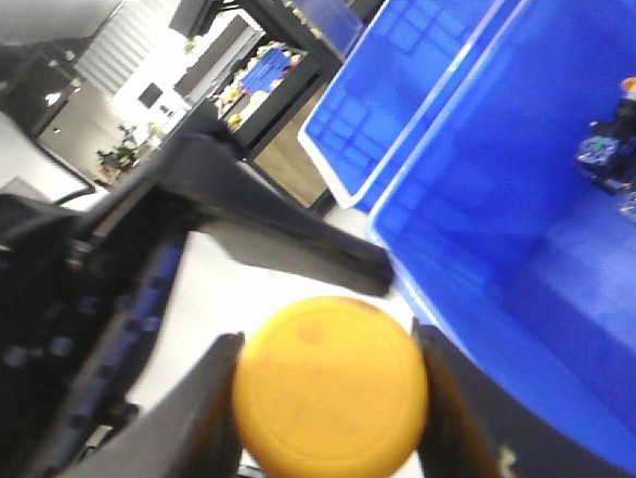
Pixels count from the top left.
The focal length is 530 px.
How far does the surface at x=557, y=380 lie from the point of view of this shot?
around 38.1 cm
i need the depth for the surface at x=371, y=227
around 47.5 cm
I want the one farther from the camera, the surface at x=75, y=408 or the surface at x=427, y=14.
the surface at x=427, y=14
Need the closer of the surface at x=624, y=306 and the surface at x=436, y=266 to the camera.
the surface at x=624, y=306
Less than 110 cm between the lens and the surface at x=592, y=85? Reply YES or NO.
YES
Taking depth into account, what's the distance between the surface at x=624, y=306 and the surface at x=427, y=14?
around 62.1 cm
Measure how far the surface at x=557, y=380 and the surface at x=371, y=227 are from each other.
around 18.9 cm
